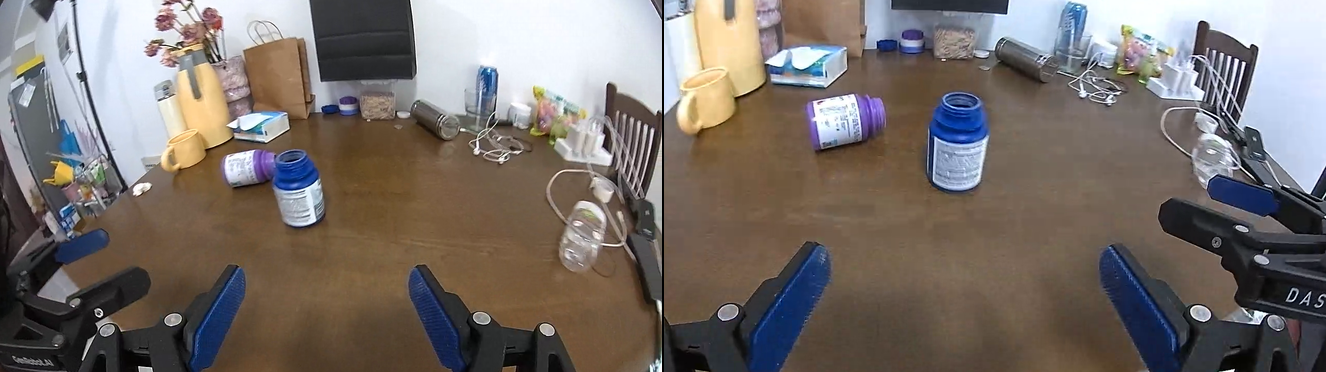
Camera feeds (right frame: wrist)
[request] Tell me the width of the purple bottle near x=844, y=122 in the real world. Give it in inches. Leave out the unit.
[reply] 2.5
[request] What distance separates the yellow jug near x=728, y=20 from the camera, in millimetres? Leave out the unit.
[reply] 403
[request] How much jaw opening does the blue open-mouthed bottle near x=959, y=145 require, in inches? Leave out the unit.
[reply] 2.4
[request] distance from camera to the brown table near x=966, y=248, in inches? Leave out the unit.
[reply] 11.3
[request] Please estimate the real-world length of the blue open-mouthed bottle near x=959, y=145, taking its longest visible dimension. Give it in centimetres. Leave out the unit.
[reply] 10.6
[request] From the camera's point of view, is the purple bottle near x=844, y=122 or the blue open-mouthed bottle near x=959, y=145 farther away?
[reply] purple bottle
